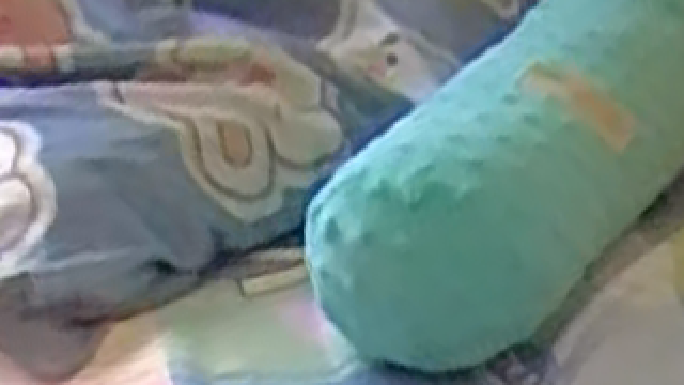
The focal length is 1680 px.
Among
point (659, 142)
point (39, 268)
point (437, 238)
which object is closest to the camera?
point (437, 238)

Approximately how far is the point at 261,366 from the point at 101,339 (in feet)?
0.231

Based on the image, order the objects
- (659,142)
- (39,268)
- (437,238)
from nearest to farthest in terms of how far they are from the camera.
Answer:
(437,238)
(39,268)
(659,142)

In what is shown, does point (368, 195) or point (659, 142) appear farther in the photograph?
point (659, 142)

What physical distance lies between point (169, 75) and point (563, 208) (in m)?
0.235

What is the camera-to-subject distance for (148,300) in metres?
0.742

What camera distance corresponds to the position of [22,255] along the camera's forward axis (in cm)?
72.5

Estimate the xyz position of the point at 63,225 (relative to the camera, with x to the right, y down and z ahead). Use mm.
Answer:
(-121, 14, 726)

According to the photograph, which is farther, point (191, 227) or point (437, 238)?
point (191, 227)

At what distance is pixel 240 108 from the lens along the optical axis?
2.700 feet

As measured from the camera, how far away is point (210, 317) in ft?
2.438

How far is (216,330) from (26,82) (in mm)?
178

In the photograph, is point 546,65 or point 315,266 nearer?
point 315,266

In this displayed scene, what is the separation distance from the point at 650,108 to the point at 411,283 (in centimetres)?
19.8

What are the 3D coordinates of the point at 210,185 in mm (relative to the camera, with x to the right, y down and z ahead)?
(-61, -3, 781)

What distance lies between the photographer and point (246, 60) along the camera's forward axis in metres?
0.851

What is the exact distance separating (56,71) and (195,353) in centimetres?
19.5

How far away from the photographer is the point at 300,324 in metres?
0.746

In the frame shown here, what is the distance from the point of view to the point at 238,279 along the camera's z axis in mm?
762

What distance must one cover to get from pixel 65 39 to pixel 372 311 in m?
0.323

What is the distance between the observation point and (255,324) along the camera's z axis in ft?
2.449

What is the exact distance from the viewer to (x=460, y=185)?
65.1 centimetres

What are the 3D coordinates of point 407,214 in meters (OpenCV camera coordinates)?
(0.025, 0.009, 0.652)
